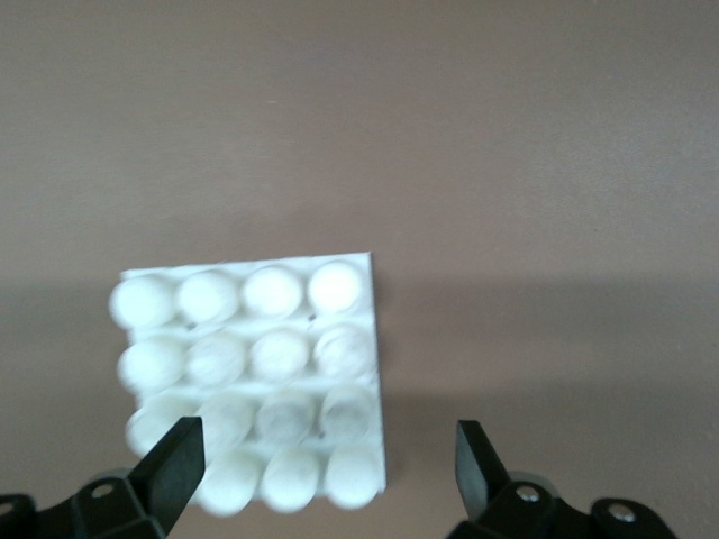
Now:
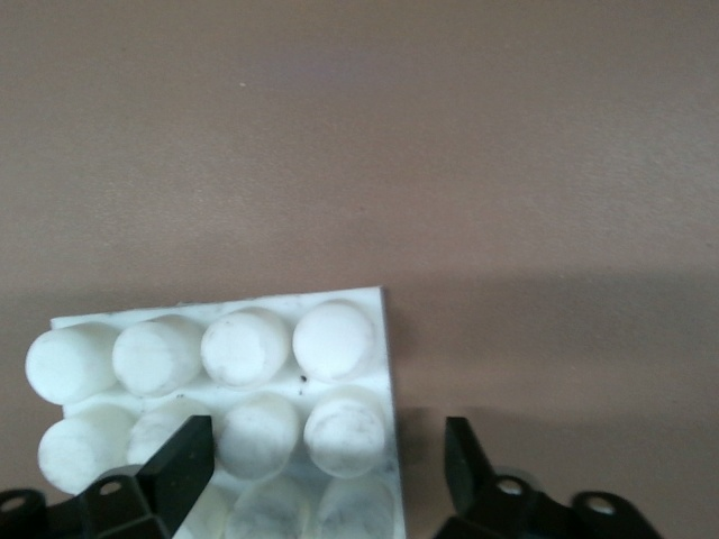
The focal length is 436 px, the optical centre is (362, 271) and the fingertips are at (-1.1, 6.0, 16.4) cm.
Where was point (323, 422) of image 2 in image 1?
[328, 343]
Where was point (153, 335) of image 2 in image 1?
[208, 281]
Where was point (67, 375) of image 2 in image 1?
[143, 310]
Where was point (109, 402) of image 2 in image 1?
[171, 332]
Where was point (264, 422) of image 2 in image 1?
[286, 344]
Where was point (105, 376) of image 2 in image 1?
[169, 312]
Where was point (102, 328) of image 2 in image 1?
[165, 277]
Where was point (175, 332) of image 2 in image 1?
[223, 280]
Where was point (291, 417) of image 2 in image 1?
[304, 342]
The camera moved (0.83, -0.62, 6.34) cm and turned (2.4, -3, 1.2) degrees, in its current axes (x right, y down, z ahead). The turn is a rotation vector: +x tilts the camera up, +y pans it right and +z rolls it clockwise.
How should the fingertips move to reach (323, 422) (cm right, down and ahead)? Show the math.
In image 1: (328, 343)
Lens distortion: small
Without the rotation = (328, 343) rotated by (-2.4, 3, -1.2) degrees = (352, 362)
Parallax in y = 362 - 422 = -60 px
Pixels from centre = 362 - 271 = 91 px
Depth = (focal length * move down - pixels from centre * move ahead) / parallax = (436 * (-0.62) - 91 * 6.34) / (-60) = (-270.32 - 576.94) / (-60) = -847.26 / (-60) = 14.1 cm
Right of the camera = (x - centre x) * depth / focal length = (323 - 362) * 14.1 / 436 = -1.3 cm
Down from the camera = (y - centre y) * depth / focal length = (422 - 271) * 14.1 / 436 = 4.9 cm
Offset = (right, down, depth) - fingertips = (-1.3, 4.9, 14.1) - (-1.1, 6.0, 16.4) = (-0.2, -1.1, -2.3) cm
If I closed now, would that point be between the fingertips? maybe
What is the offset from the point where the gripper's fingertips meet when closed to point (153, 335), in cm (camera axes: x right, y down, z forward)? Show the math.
In image 1: (208, 281)
Lens distortion: small
Without the rotation = (208, 281) rotated by (-2.4, 3, -1.2) degrees = (233, 302)
Parallax in x = 233 - 153 = 80 px
Pixels from centre = 233 - 362 = -129 px
Depth = (focal length * move right - pixels from centre * move ahead) / parallax = (436 * 0.83 - (-129) * 6.34) / 80 = (361.88 - (-817.86)) / 80 = 1179.74 / 80 = 14.7 cm
Right of the camera = (x - centre x) * depth / focal length = (153 - 362) * 14.7 / 436 = -7.0 cm
Down from the camera = (y - centre y) * depth / focal length = (335 - 271) * 14.7 / 436 = 2.2 cm
Offset = (right, down, depth) - fingertips = (-7.0, 2.2, 14.7) - (-1.1, 6.0, 16.4) = (-5.9, -3.8, -1.7) cm
If I closed now, would that point be between the fingertips? no
